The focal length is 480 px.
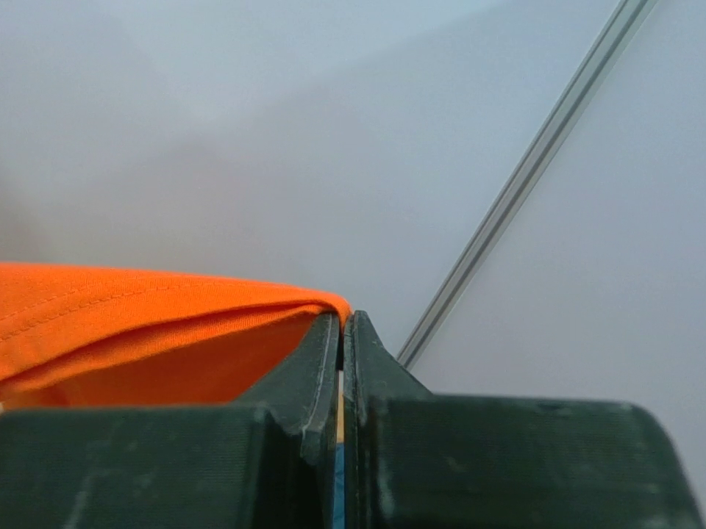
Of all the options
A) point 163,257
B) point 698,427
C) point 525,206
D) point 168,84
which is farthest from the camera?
point 163,257

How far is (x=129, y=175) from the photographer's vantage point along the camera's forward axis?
0.768 meters

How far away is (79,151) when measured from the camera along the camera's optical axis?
0.747 metres

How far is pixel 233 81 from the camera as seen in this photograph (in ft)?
2.273

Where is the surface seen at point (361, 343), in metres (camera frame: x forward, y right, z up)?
(0.109, 0.002, -0.018)

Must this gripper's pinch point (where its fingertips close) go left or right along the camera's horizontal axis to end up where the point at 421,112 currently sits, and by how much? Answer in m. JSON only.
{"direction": "right", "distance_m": 0.106}

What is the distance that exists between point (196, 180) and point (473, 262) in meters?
0.482

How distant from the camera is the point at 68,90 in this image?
0.699m

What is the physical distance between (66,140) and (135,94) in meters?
0.147

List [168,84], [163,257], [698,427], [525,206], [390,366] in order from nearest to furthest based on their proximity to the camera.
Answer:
1. [390,366]
2. [698,427]
3. [168,84]
4. [525,206]
5. [163,257]

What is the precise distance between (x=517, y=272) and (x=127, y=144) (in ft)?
2.141

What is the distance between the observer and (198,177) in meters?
0.768

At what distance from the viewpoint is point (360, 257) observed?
2.754 ft

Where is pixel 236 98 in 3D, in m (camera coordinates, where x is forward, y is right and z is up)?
(0.705, -0.175, 0.249)

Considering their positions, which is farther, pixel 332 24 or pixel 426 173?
pixel 426 173

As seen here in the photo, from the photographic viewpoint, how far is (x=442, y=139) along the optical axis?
729 mm

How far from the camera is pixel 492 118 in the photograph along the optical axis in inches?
28.00

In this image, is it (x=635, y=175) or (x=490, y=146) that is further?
(x=490, y=146)

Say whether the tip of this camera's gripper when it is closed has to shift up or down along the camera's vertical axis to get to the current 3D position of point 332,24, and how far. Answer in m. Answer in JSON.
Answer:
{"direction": "up", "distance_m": 0.350}

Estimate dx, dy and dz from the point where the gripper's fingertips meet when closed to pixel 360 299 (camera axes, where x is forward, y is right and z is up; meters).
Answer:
(0.738, 0.019, -0.049)

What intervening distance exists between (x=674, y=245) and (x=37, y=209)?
3.207 ft

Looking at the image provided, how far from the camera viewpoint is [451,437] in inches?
1.30

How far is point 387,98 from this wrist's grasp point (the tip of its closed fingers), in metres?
0.613

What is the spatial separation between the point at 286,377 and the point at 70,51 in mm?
779

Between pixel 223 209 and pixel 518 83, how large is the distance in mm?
500

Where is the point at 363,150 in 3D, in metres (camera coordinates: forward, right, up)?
(0.741, 0.016, 0.177)

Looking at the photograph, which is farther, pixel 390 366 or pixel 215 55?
pixel 215 55
